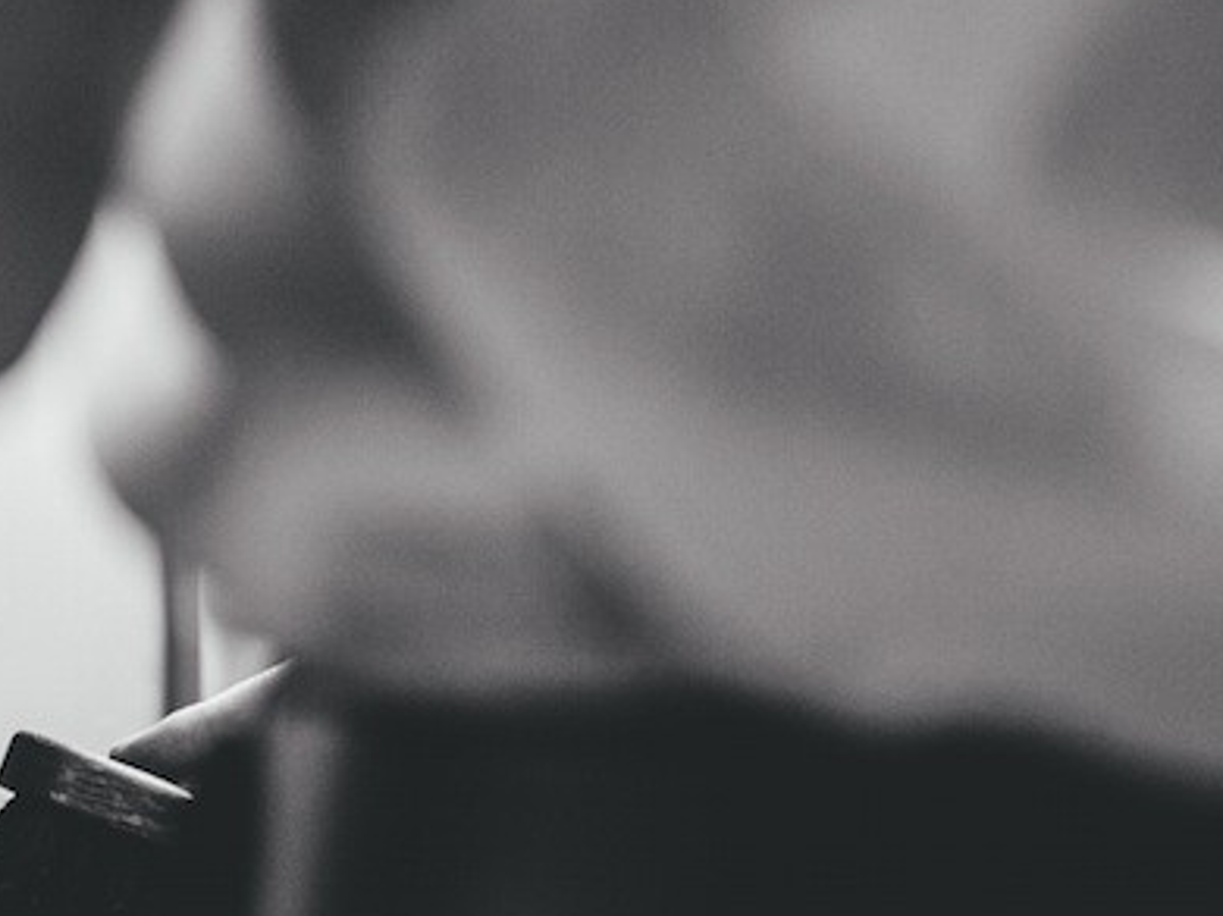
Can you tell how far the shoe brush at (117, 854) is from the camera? 85.4 cm
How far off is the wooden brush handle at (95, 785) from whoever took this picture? 85.4 cm
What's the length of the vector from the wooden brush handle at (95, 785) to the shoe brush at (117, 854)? 1.7 cm
